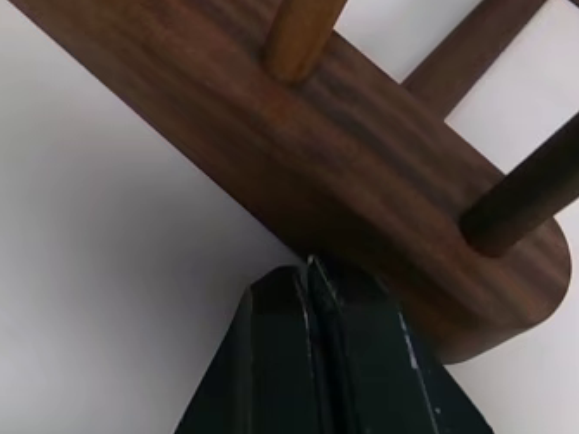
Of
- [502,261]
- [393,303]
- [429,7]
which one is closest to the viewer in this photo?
[393,303]

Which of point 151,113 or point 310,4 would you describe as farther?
point 151,113

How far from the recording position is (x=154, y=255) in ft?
0.355

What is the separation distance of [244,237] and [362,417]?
0.056 m

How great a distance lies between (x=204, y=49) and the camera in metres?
0.101

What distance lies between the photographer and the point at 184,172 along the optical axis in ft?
0.384

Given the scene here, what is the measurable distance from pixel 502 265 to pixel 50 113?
7.7cm

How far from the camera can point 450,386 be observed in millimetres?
68

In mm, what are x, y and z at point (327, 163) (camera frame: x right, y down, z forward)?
(5, -7, 97)

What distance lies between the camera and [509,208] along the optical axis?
90mm

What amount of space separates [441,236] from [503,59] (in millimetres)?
83

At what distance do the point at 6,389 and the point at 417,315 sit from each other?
0.198 ft

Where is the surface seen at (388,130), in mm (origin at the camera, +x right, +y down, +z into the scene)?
(14, -13, 101)

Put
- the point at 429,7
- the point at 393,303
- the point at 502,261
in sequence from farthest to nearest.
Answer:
the point at 429,7 → the point at 502,261 → the point at 393,303

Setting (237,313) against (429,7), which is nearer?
(237,313)

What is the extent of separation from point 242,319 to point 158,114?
51mm

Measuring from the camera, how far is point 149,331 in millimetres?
103

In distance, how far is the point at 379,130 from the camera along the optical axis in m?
0.101

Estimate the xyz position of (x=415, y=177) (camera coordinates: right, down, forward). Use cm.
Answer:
(1.8, -0.6, 9.9)

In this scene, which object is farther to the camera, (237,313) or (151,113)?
(151,113)

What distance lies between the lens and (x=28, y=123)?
112mm

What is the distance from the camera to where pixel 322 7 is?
8.9 cm
